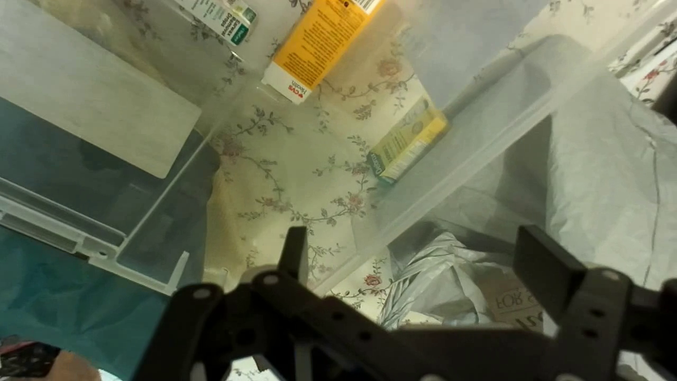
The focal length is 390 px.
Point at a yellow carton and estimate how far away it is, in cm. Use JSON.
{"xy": [414, 134], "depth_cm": 44.8}
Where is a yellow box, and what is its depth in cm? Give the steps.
Position in the image: (335, 20)
Edges: (299, 22), (341, 55)
Apparent size = √((341 - 299)² + (55 - 22)²) = 53 px
Physical size ≈ 5.0 cm
Distance = focal length × physical size / apparent size = 390 × 5.0 / 53 = 36.8 cm
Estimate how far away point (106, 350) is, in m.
0.278
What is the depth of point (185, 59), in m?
0.415
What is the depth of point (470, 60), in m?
0.232
